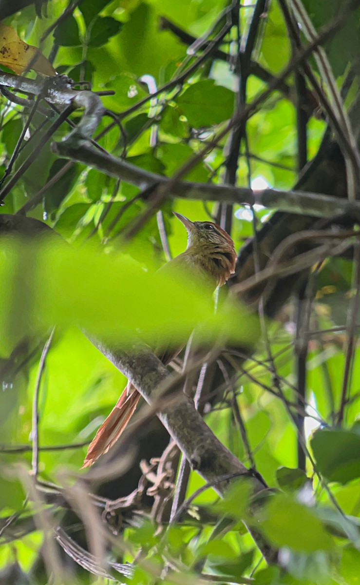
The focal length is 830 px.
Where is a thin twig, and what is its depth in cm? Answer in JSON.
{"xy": [36, 406], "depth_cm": 52.9}
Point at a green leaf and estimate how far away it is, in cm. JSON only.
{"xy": [292, 525], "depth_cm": 34.4}
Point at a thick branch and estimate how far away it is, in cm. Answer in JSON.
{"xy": [181, 420], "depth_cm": 46.0}
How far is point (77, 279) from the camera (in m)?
0.248
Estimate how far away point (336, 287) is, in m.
0.759
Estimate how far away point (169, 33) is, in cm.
66.7
